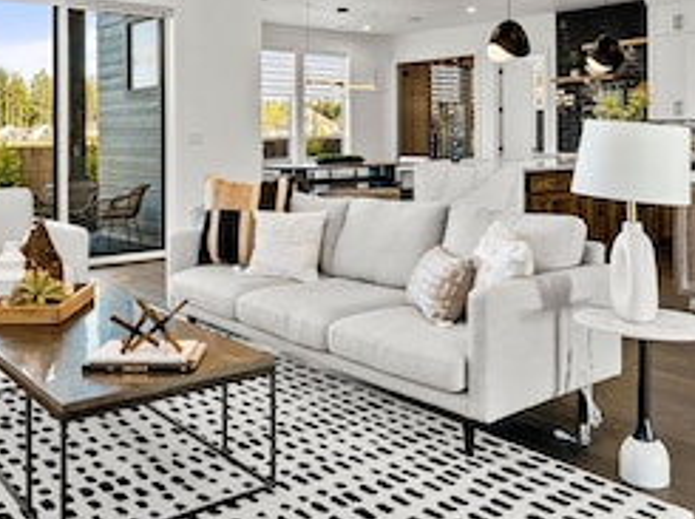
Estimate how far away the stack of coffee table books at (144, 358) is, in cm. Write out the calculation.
Opposite edges: (86, 358), (204, 355)
Real span ~ 38.0 cm
Span in pixels = sqrt((204 - 86)**2 + (358 - 355)**2) = 118 px
Focal length ~ 780 px
Distance from the camera = focal length * real span / span in pixels = 780 * 38.0 / 118 = 251.2 cm
